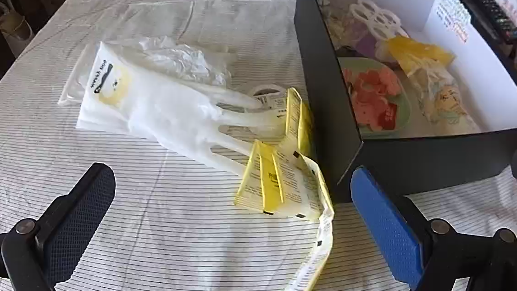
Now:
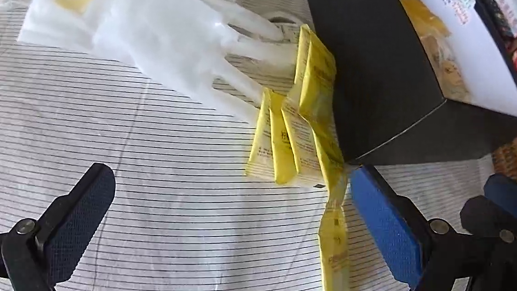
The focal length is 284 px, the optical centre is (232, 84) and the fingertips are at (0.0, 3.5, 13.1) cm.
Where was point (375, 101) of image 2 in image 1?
[334, 147]
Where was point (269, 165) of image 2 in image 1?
[258, 200]
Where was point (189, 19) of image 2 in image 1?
[188, 105]
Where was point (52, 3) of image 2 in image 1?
[97, 101]
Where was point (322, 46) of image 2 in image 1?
[308, 103]
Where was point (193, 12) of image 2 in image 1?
[191, 99]
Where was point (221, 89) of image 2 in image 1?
[217, 152]
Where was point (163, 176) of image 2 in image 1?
[176, 215]
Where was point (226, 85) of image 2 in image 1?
[222, 148]
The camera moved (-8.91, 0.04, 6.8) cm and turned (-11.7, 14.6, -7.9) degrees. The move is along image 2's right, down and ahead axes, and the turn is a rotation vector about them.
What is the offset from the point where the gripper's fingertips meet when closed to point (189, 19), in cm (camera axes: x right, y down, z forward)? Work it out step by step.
In image 1: (188, 105)
Lens distortion: small
Without the rotation = (188, 105) rotated by (11.7, -14.6, 7.9) degrees = (110, 34)
Parallax in x = 110 - 189 = -79 px
Pixels from centre = 110 - 232 = -122 px
Depth = (focal length * move right - pixels from centre * move ahead) / parallax = (284 * (-8.91) - (-122) * 6.8) / (-79) = (-2530.44 - (-829.6)) / (-79) = -1700.84 / (-79) = 21.5 cm
Right of the camera ≈ -3.4 cm
Down from the camera ≈ -5.0 cm
Offset = (right, down, depth) - fingertips = (-3.4, -5.0, 21.5) - (0.0, 3.5, 13.1) = (-3.4, -8.5, 8.4) cm
If I closed now, would that point be between the fingertips? no
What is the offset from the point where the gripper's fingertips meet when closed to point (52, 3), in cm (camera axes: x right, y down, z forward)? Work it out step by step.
In image 1: (97, 101)
Lens distortion: too large to triangulate
Depth ≈ 20.7 cm
Right of the camera ≈ -16.0 cm
Down from the camera ≈ -7.1 cm
Offset = (right, down, depth) - fingertips = (-16.0, -7.1, 20.7) - (0.0, 3.5, 13.1) = (-16.0, -10.6, 7.6) cm
If I closed now, would that point be between the fingertips? no
